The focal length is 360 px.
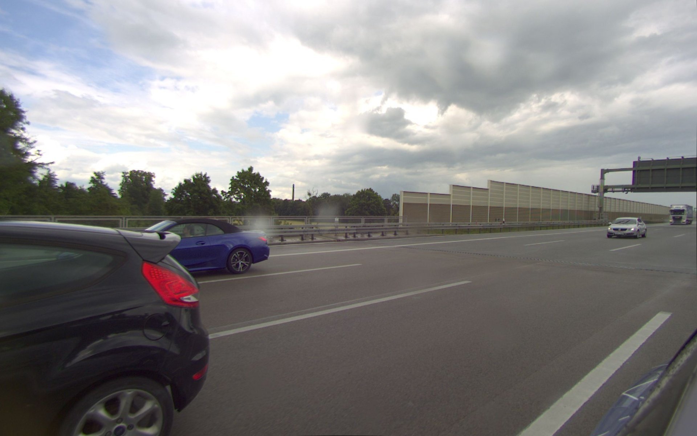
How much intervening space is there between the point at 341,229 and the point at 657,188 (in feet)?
227

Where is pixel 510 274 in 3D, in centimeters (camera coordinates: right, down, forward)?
(418, 147, 907)

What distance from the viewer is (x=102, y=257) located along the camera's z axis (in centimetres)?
223

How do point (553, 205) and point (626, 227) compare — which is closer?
point (626, 227)

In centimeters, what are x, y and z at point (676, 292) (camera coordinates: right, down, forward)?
(647, 147, 700)

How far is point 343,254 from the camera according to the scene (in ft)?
43.1

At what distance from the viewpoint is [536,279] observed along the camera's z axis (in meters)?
8.33

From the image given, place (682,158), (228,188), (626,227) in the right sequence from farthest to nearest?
1. (682,158)
2. (228,188)
3. (626,227)

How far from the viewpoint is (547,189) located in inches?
2142

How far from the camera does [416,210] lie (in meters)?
34.0

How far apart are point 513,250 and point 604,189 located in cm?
6713

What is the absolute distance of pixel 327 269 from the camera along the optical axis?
9748 millimetres

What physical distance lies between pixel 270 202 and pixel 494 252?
139 feet

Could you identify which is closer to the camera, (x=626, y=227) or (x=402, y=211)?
(x=626, y=227)

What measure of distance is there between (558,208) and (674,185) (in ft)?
73.9

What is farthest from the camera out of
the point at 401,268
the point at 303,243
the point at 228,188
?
the point at 228,188

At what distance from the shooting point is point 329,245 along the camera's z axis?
17.6 metres

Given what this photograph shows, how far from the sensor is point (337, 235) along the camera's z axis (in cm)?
2222

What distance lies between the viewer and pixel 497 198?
4449cm

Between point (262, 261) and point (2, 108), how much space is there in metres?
33.0

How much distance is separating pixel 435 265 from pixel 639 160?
7422cm

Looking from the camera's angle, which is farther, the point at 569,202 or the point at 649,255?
the point at 569,202

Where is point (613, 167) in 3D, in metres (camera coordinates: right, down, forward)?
(49.91, -8.20, 66.64)
